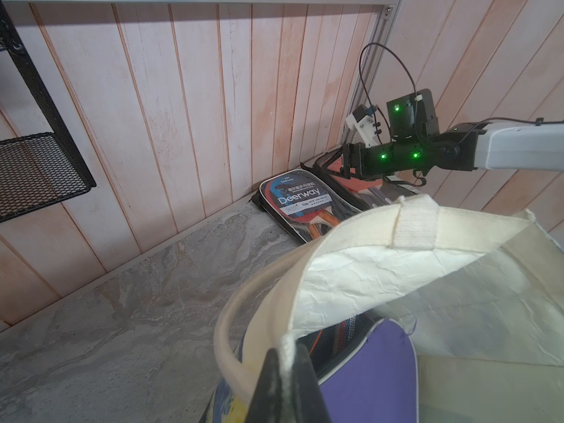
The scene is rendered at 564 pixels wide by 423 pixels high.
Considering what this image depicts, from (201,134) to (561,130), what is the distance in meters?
0.507

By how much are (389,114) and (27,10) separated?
18.23 inches

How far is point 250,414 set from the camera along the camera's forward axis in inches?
2.50

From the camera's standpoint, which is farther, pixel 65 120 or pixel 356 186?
pixel 356 186

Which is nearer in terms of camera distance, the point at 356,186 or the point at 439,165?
the point at 439,165

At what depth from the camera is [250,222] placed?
0.537m

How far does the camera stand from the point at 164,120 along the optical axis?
0.390 metres

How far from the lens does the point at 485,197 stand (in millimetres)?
642

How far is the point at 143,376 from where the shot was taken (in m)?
0.340

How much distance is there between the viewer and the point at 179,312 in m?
0.400

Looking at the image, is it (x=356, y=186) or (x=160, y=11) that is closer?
(x=160, y=11)

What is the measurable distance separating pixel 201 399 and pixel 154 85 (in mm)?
412

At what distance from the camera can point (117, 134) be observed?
0.355 m

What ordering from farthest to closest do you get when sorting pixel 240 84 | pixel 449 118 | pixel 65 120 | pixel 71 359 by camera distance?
pixel 449 118, pixel 240 84, pixel 71 359, pixel 65 120

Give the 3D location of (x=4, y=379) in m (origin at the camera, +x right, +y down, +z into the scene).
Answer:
(-0.363, 0.205, 0.323)

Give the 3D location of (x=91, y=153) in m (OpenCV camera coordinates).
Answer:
(-0.259, -0.074, 0.343)

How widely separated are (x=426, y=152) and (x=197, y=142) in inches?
15.41

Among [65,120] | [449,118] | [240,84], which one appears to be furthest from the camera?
[449,118]

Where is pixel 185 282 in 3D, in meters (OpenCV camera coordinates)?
(-0.169, 0.117, 0.434)

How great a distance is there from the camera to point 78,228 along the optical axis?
1.252ft

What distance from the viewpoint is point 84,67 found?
0.295m

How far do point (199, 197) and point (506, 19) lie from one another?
0.697 meters

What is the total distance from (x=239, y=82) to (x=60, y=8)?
9.47 inches
